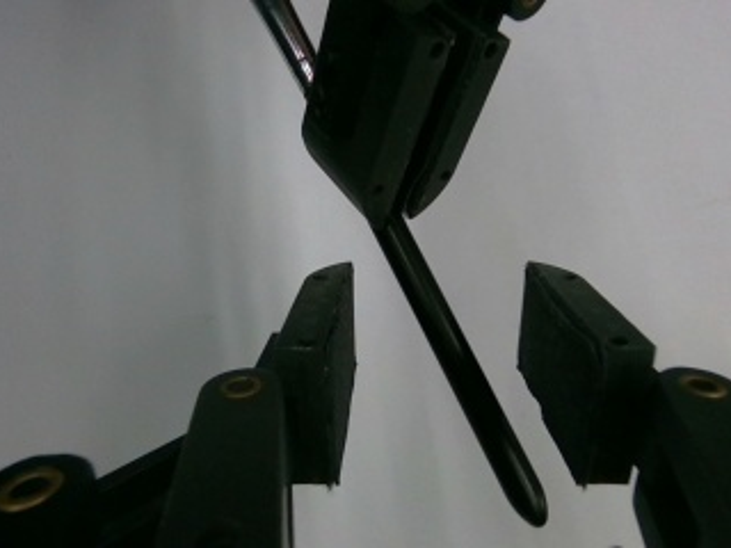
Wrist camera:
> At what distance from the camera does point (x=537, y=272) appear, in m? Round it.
0.09 meters
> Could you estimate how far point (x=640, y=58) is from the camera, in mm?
303 millimeters
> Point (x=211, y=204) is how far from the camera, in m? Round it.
0.18 meters
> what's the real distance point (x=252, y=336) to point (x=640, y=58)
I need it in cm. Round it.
30 centimeters
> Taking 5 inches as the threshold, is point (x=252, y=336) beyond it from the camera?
yes
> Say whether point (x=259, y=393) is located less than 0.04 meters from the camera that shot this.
no
